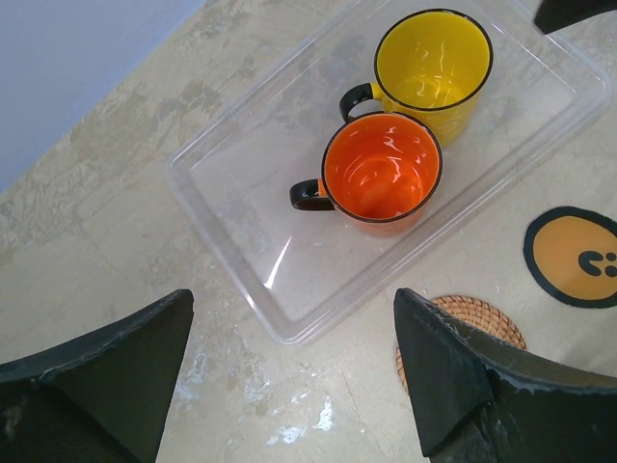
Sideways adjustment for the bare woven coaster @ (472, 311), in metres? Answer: Right: 0.148 metres
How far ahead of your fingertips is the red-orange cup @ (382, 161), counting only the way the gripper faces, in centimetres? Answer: 19.9 centimetres
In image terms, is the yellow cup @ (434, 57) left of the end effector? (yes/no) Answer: No
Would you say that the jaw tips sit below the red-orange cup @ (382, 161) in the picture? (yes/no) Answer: Yes
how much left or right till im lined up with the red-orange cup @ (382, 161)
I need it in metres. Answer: Right: 0.073 metres
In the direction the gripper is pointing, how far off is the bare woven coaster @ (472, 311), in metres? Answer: 0.087 metres
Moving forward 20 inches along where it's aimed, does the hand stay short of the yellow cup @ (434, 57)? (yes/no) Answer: No
